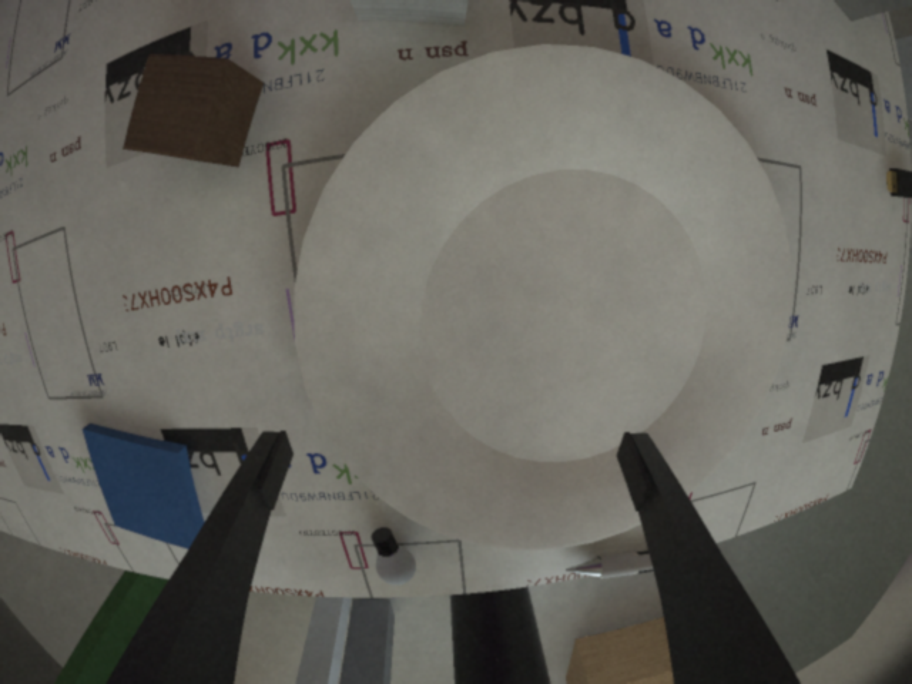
The side of the gripper that the tile @ 146,485 is on is the left.
Between the plug and the plate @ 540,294, the closer to the fingers is the plate.
The arm's lateral step to align the jaws with the bulb is 1.3 inches left.
To line the gripper up with the block @ 193,109, it needs to move 3.6 inches left.
The axial distance from the jaws to the tile @ 146,485 is 1.1 inches.
